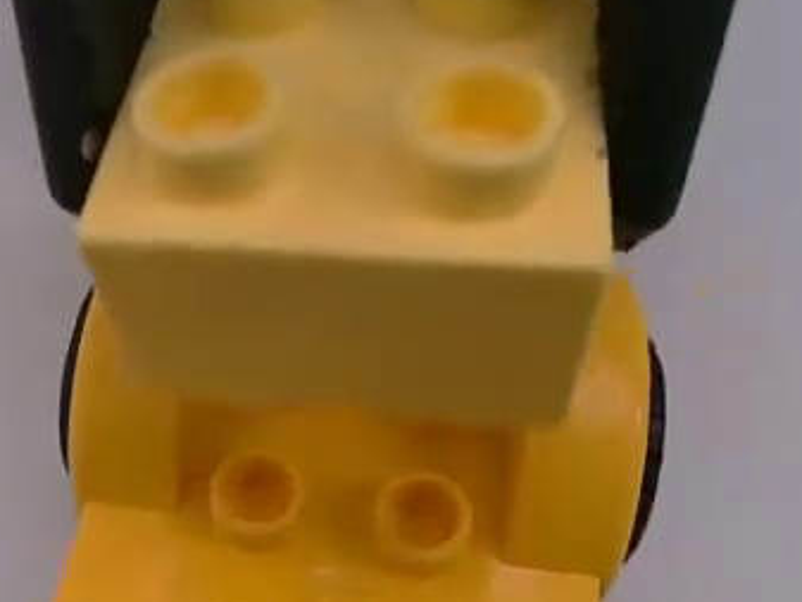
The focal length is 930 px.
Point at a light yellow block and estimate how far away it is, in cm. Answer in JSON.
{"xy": [348, 205], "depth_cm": 5.6}
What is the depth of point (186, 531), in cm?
8.7
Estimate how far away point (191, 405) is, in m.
0.090
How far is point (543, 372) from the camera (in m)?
0.061
